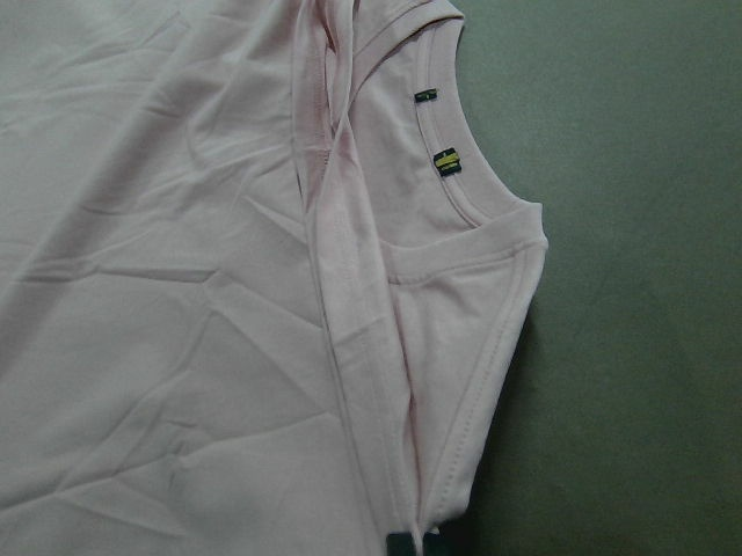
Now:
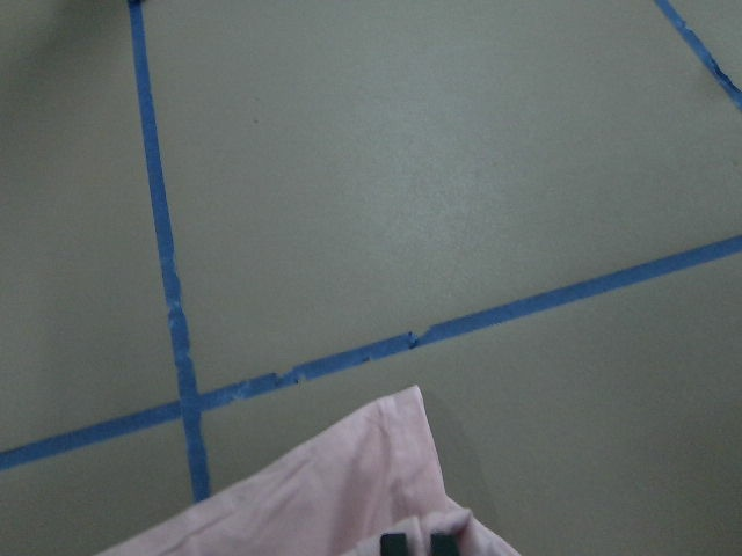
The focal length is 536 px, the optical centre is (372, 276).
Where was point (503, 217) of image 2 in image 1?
out of view
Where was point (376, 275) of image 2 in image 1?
out of view
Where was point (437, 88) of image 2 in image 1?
out of view
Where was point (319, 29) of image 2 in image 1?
out of view
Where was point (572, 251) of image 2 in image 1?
out of view
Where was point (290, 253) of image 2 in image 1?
out of view
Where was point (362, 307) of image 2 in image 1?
out of view
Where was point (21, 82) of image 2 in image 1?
out of view
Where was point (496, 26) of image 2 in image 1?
out of view
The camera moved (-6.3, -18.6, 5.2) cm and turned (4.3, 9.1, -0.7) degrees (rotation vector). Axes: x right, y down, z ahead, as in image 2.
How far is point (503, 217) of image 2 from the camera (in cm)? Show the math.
Same point in image 1: out of view, so can't triangulate
Estimated depth ≈ 33.1 cm
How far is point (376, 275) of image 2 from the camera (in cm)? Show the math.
Same point in image 1: out of view, so can't triangulate
Estimated depth ≈ 31.7 cm
